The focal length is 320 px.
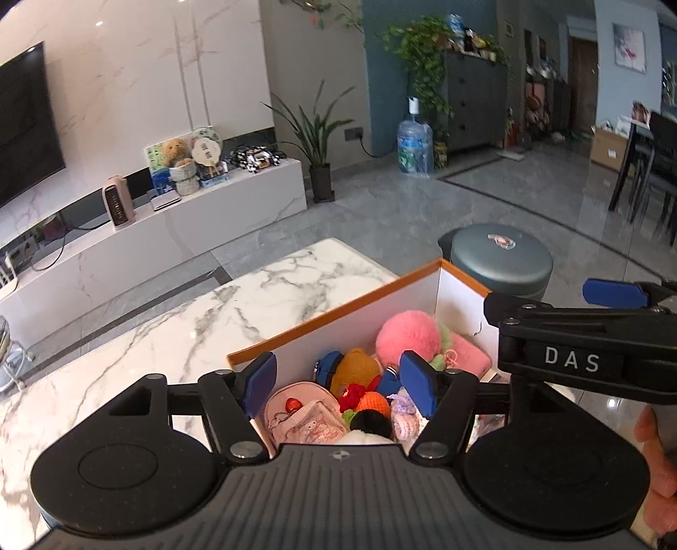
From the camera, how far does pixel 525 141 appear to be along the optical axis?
2902 mm

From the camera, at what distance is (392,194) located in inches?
75.67

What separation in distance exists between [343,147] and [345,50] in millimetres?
720

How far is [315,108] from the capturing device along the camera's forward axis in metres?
1.808

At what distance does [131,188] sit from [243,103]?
2.554 ft

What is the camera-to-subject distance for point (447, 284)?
40.9 centimetres

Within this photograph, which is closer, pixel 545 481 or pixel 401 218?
pixel 545 481

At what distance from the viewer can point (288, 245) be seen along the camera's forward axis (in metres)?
1.519

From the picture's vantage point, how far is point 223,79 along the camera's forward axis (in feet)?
4.489

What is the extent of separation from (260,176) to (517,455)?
65.47 inches

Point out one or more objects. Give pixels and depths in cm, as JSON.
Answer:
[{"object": "orange-rimmed white box", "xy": [338, 315], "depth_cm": 34.9}, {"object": "marble table", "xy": [211, 321], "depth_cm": 51.2}, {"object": "pink pompom", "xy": [404, 338], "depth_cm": 34.0}, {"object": "pink wallet", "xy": [467, 353], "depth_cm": 38.4}, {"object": "orange plush", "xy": [353, 368], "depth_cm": 34.2}, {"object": "pink pouch", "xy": [306, 416], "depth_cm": 30.7}]

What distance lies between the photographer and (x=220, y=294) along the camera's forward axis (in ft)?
1.868

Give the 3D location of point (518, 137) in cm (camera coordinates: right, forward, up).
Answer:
(202.7, 290.9, 166.2)

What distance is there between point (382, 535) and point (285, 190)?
1753 millimetres

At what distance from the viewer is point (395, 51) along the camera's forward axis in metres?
1.801

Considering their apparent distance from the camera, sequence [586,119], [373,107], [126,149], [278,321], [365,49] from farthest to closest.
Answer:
[586,119] > [373,107] > [365,49] > [126,149] > [278,321]

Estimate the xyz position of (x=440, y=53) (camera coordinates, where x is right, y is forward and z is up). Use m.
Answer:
(0.744, 1.805, 1.712)

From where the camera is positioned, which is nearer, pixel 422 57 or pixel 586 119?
pixel 422 57
